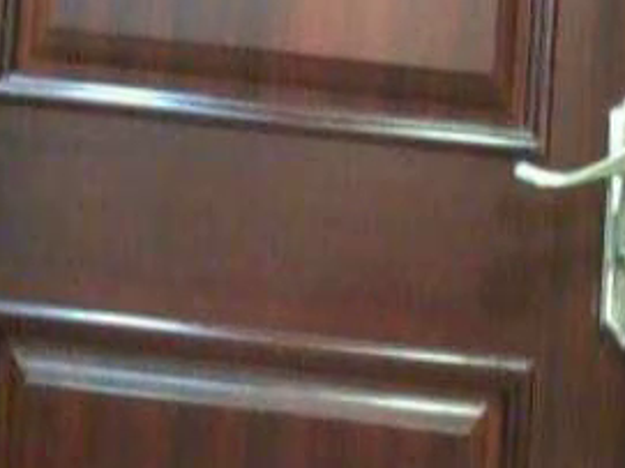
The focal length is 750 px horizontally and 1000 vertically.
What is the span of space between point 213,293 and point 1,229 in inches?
6.85

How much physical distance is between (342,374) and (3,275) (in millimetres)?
277

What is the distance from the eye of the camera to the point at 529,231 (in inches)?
23.33

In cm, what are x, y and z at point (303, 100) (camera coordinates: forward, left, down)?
(59.9, 0.7, -7.9)

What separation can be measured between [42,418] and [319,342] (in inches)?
8.92

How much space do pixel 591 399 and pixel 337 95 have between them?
271mm

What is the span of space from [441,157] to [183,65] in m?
0.21

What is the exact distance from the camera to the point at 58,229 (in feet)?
1.96

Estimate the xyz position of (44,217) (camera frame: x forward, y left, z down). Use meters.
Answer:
(0.598, 0.212, -0.009)

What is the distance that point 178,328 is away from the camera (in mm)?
595

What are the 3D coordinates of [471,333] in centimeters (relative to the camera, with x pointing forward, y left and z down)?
(59.1, -12.7, 5.9)

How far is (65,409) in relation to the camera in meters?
0.59

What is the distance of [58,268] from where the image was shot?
1.958 feet

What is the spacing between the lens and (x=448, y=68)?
1.963ft

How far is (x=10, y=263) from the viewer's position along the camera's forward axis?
23.50 inches

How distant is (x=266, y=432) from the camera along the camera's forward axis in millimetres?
593

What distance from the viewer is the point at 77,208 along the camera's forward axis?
59.8 cm

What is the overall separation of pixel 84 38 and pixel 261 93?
14.6cm
